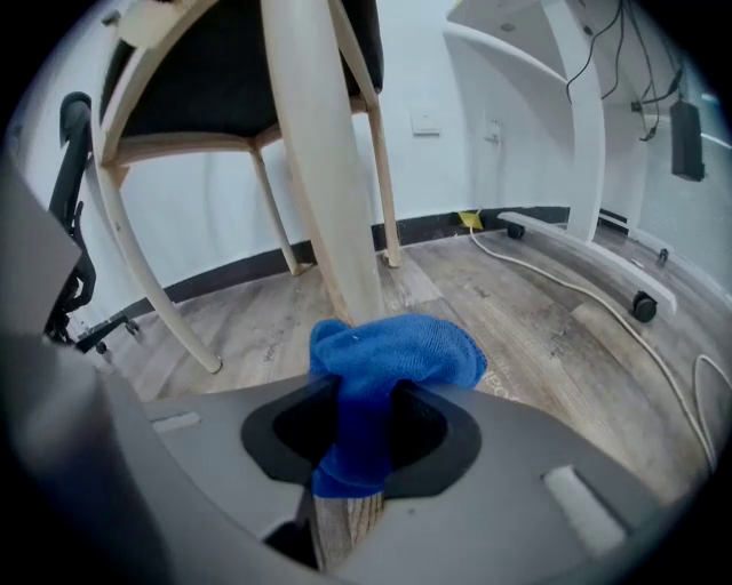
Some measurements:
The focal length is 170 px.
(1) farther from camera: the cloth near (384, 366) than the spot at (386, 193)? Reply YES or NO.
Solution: NO
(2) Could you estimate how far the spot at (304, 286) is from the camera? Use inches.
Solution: 17.5 inches.
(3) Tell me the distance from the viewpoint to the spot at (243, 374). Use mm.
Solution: The camera is 229 millimeters from the spot at (243, 374).
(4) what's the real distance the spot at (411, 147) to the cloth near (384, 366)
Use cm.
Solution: Roughly 54.7 centimeters.
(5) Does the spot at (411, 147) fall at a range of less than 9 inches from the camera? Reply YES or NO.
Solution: NO
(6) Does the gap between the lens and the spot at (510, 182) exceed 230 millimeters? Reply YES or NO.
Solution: YES
